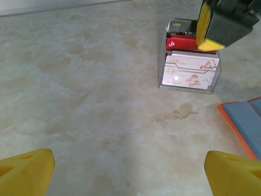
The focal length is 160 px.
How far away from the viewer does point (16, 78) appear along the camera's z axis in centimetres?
32.4

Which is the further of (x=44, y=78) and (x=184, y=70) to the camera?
(x=44, y=78)

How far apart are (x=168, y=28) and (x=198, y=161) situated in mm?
249

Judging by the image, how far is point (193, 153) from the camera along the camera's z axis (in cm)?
24.4

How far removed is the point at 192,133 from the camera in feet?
0.860

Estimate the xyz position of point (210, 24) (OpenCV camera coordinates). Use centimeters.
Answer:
(11.2, -10.1, 21.5)

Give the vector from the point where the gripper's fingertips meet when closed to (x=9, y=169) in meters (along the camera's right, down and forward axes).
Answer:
(-0.053, -0.003, -0.024)

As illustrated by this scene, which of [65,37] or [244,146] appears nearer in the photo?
[244,146]

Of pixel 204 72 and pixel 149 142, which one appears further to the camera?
pixel 204 72

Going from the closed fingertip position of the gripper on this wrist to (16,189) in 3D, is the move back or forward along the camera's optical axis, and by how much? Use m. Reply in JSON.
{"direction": "back", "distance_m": 0.028}

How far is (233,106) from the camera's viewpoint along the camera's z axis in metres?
0.264

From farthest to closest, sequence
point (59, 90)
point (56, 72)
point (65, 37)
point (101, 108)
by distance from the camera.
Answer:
1. point (65, 37)
2. point (56, 72)
3. point (59, 90)
4. point (101, 108)

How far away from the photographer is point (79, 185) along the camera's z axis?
0.711ft

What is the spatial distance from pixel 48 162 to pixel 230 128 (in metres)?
0.282

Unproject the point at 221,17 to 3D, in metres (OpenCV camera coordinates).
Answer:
(0.122, -0.106, 0.206)

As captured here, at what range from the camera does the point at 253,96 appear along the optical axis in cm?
30.7

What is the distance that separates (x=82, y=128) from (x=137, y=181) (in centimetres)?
11.8

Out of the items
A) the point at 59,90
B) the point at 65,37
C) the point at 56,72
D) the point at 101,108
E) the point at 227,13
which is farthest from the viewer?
the point at 65,37

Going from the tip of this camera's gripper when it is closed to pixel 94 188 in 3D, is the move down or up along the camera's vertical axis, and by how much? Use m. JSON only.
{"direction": "down", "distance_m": 0.086}

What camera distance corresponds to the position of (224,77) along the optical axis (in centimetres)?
33.4

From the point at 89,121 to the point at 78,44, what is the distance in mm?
214

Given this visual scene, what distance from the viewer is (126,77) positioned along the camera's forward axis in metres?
0.329

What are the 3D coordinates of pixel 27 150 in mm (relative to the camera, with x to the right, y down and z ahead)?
(-153, 78, 242)

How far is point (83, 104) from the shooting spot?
0.291 metres

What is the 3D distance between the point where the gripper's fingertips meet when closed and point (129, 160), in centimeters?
15.3

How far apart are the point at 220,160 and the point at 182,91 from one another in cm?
24.4

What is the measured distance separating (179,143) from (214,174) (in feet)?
0.569
